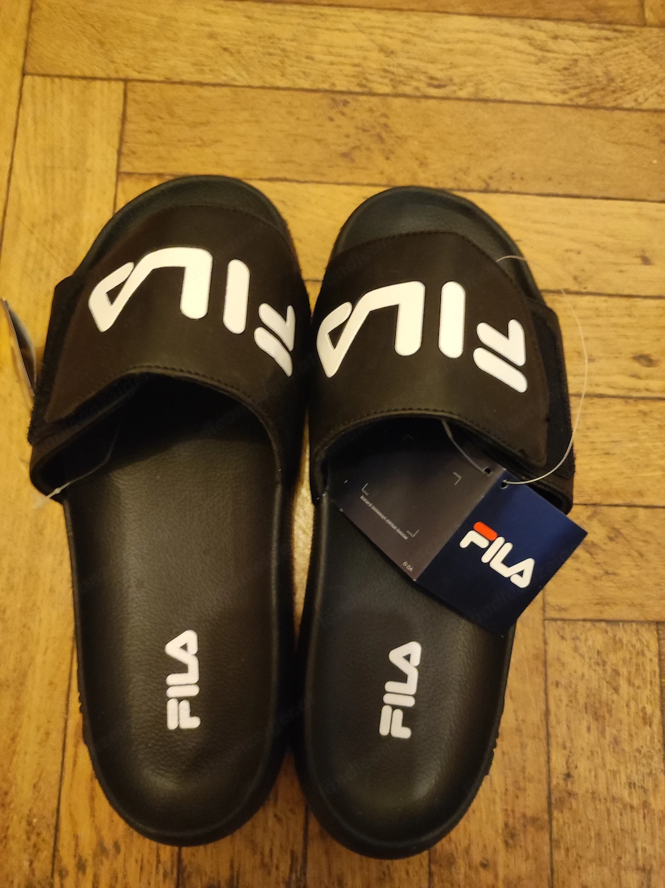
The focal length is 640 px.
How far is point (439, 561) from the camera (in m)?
0.212
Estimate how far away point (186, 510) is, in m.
0.206
